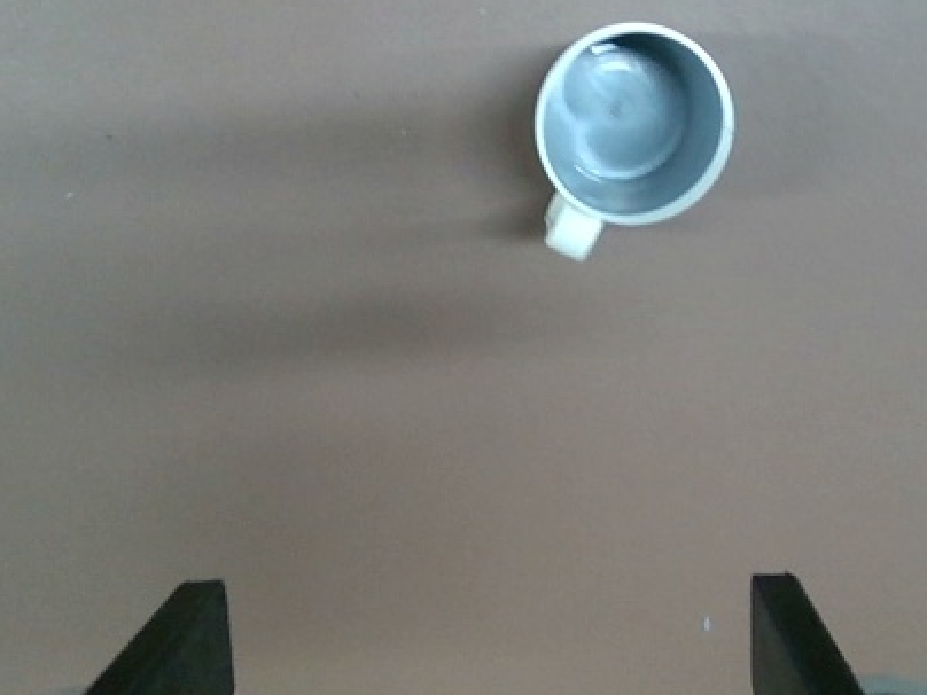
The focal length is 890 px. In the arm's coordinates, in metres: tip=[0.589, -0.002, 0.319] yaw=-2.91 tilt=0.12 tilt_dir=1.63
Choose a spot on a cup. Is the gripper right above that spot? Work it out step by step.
Cup: at (634, 113)
Spot straight below the gripper: (537, 240)
Gap right in the image ≈ 0.050 m
Gap up in the image ≈ 0.067 m
Image right, in the arm's axes = (cos(yaw), sin(yaw)) = (cos(-2.91), sin(-2.91)) = (-0.973, -0.230)
Image up, in the arm's axes = (-sin(yaw), cos(yaw)) = (0.230, -0.973)
Move = gap right * image right + gap up * image up = 0.050 * (-0.973, -0.230) + 0.067 * (0.230, -0.973) = (-0.033, -0.077) m
Target = tip + move = (0.589, -0.002) + (-0.033, -0.077) = (0.556, -0.079) m
Distance to move = sqrt((-0.033)^2 + (-0.077)^2) = 0.084 m
Lined up (within 0.02 m)? 0.084 >= 0.02, so no
